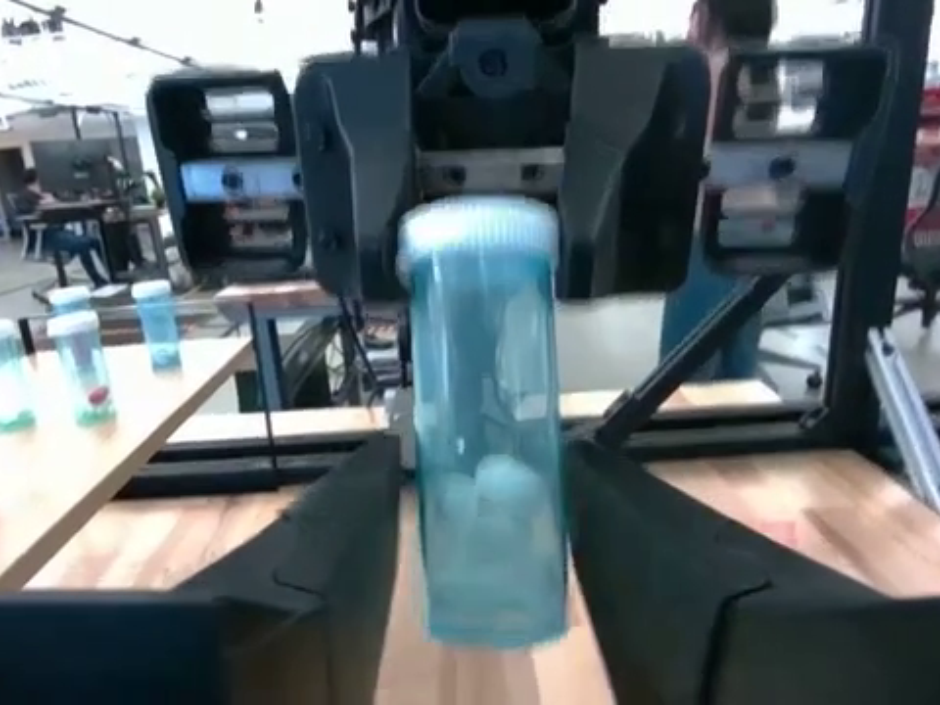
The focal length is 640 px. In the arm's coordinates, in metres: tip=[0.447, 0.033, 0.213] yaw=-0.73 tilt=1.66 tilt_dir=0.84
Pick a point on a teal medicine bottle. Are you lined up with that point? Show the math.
Teal medicine bottle: at (480, 353)
Where the gripper would land if it went straight down: (493, 468)
Error right in the picture ≈ -0.001 m
Error up in the picture ≈ -0.006 m (as if seen from straight overhead; perspective puts the point's pixel above the landing spot)
Picture right, in the arm's axes = (cos(yaw), sin(yaw)) = (cos(-0.73), sin(-0.73)) = (0.745, -0.667)
Picture up, in the arm's axes = (-sin(yaw), cos(yaw)) = (0.667, 0.745)
Move = error right × picture right + error up × picture up = -0.001 × (0.745, -0.667) + (-0.006) × (0.667, 0.745) = (-0.005, -0.004) m
Target = tip + move = (0.447, 0.033) + (-0.005, -0.004) = (0.442, 0.029) m
Distance to move = √((-0.005)² + (-0.004)²) = 0.006 m
Lined up (within 0.02 m)? 0.006 < 0.02, so yes
